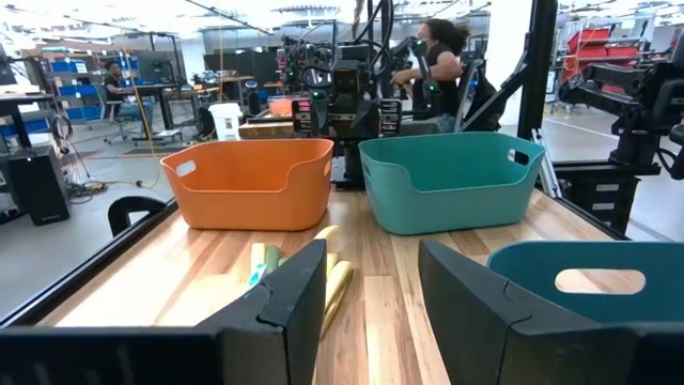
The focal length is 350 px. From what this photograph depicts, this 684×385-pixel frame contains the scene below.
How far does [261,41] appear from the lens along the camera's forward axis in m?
5.194

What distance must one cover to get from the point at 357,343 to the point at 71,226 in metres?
3.395

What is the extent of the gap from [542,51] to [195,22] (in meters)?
5.572

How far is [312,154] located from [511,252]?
497mm

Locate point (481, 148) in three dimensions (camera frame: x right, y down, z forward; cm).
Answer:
(26.6, -9.1, 67.0)

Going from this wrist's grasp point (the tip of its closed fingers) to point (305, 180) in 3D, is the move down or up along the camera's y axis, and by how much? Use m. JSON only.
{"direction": "up", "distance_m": 0.042}

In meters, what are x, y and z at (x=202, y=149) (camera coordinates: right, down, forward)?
(-0.282, -0.091, 0.687)

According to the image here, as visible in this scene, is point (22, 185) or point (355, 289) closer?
point (355, 289)

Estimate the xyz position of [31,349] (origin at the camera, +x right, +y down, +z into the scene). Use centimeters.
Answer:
(-3.1, 1.5, 3.4)

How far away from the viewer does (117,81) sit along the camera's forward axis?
16.583 ft

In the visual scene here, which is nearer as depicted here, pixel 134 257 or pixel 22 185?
pixel 134 257

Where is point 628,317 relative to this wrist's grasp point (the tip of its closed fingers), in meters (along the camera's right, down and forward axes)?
(0.208, 0.074, 0.152)

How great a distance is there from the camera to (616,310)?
26.2 centimetres

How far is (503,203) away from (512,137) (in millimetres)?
157

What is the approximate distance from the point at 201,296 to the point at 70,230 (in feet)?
10.272

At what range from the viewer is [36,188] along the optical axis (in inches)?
113.04

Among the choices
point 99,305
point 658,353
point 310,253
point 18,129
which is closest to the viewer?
point 658,353

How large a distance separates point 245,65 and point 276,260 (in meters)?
5.283

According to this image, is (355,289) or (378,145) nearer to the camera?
(355,289)

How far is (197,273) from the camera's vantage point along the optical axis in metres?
0.468

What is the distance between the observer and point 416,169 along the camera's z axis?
0.677 m

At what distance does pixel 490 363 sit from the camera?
6.6 centimetres

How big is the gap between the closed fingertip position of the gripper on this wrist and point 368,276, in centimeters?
34.4

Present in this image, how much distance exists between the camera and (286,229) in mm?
575

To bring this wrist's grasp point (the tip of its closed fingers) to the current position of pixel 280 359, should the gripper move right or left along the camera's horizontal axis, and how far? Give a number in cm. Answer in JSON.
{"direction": "left", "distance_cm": 2.0}

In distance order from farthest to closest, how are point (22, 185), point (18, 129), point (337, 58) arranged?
point (18, 129)
point (22, 185)
point (337, 58)

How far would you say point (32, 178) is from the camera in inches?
111.99
